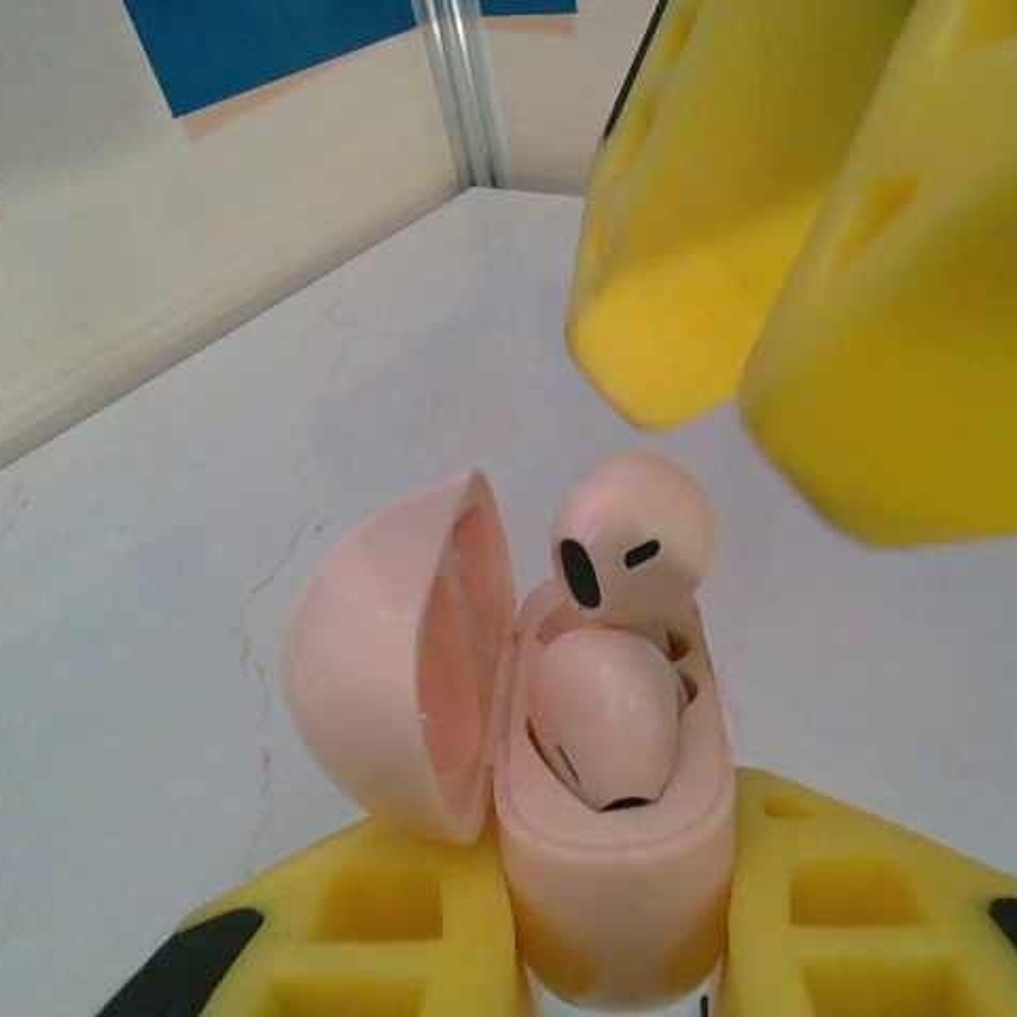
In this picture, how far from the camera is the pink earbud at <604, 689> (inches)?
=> About 2.6 inches.
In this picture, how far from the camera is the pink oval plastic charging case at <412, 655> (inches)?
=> About 2.4 inches.
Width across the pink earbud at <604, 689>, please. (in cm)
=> About 1.2 centimeters.
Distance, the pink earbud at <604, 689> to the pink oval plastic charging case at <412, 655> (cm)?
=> About 1.5 centimeters.
